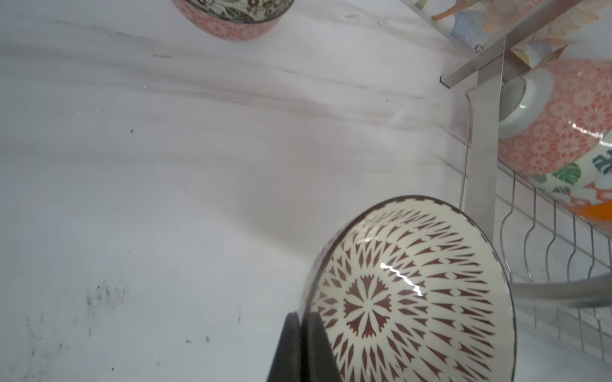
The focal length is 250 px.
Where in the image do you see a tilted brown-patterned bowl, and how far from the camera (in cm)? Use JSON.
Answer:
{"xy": [409, 308], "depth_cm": 14.9}

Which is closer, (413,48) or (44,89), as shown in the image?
(44,89)

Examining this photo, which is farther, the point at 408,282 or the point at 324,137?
the point at 324,137

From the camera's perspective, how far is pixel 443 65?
35.6 cm

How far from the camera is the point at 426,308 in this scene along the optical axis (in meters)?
0.15

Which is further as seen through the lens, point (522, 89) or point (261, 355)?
point (522, 89)

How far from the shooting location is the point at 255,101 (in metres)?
0.24

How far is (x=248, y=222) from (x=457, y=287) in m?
0.16

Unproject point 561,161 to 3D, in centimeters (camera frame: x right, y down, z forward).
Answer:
(24.3, -2.6, 23.7)

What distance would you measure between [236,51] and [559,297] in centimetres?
30.5

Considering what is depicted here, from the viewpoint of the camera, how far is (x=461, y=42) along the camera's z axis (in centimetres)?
41.7

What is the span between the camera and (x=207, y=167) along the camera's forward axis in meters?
0.21

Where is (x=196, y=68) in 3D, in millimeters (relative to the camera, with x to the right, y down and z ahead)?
(-101, -105, 226)

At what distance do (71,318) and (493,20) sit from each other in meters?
0.59

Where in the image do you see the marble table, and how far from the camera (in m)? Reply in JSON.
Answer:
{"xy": [126, 164], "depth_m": 0.191}

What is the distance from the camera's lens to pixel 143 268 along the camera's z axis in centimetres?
18.2

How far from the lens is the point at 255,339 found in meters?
0.20

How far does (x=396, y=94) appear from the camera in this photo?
311 millimetres

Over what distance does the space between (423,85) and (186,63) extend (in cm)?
29.0

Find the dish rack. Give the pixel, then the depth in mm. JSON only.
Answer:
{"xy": [483, 156], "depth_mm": 252}
